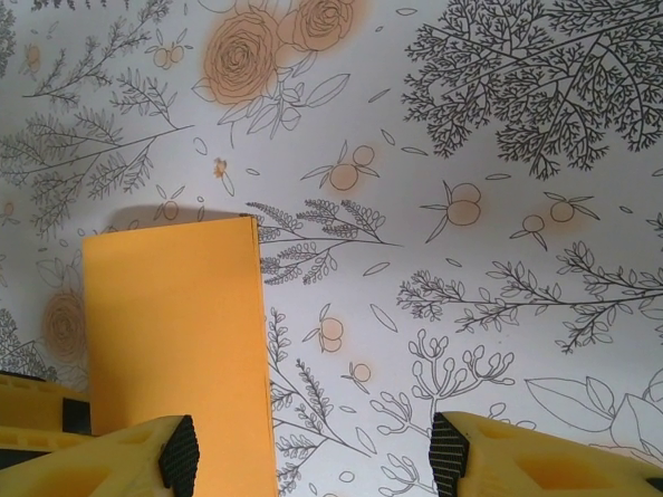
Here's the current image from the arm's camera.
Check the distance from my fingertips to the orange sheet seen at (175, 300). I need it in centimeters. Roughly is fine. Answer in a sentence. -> The fingertips are 12cm from the orange sheet.
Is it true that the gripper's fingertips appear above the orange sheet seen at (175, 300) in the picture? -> No.
